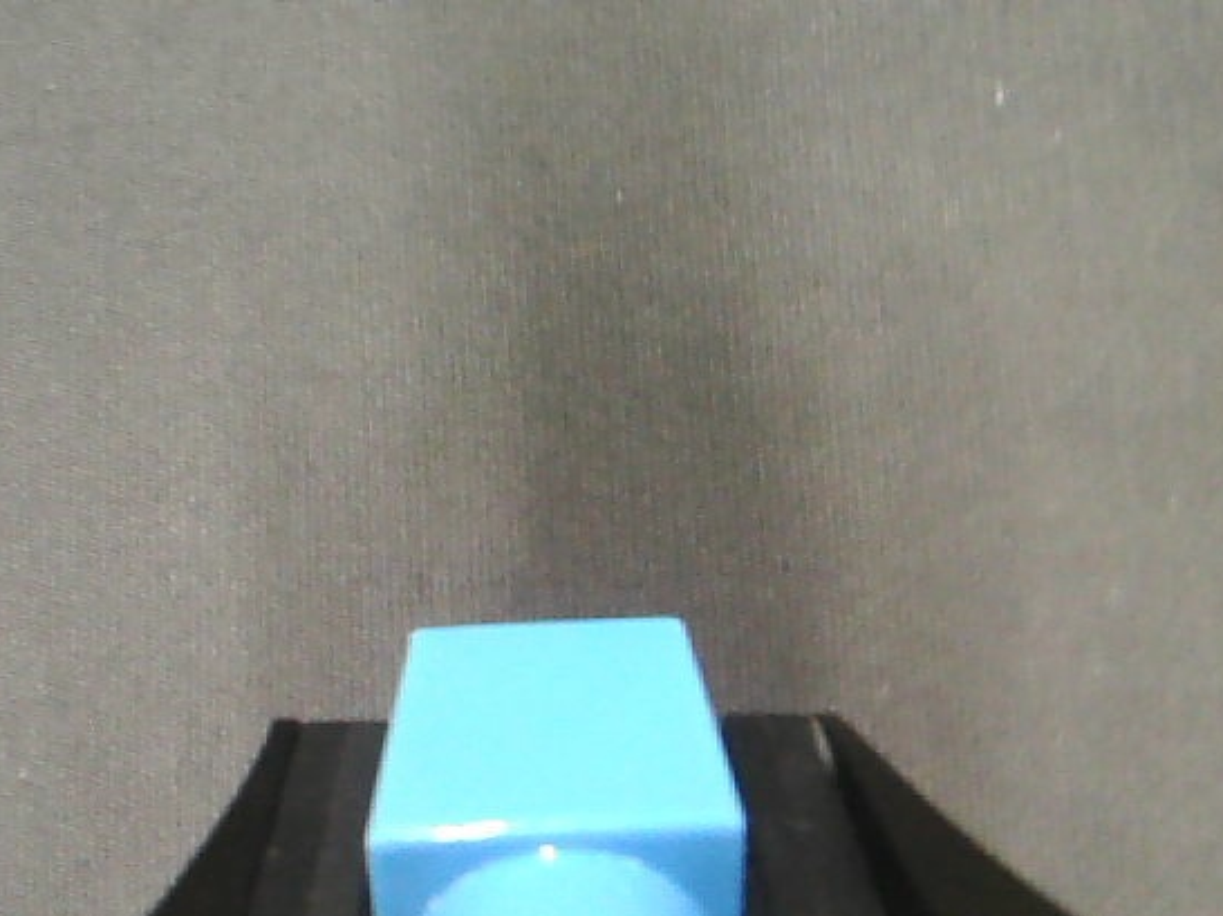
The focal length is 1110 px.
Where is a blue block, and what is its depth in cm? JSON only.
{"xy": [556, 838], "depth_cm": 8.0}
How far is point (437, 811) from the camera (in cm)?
8.2
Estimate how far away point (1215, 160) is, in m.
0.256
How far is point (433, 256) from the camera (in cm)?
26.7
